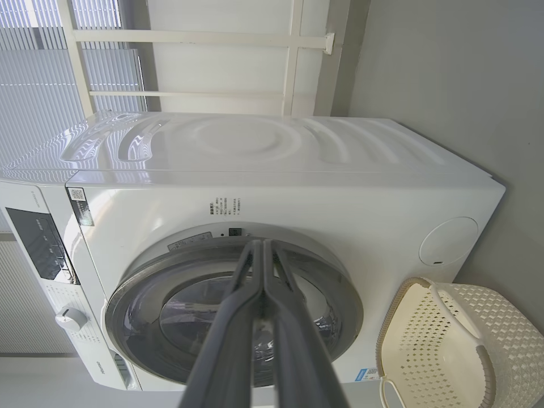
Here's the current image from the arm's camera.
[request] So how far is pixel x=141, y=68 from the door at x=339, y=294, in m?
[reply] 1.102 m
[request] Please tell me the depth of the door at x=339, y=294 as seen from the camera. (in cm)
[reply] 43.7 cm
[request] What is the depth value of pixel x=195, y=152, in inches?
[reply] 18.6 in
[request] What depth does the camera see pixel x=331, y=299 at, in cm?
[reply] 44.5 cm
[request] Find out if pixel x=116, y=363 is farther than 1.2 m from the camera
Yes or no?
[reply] no
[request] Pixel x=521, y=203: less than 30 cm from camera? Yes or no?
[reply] no
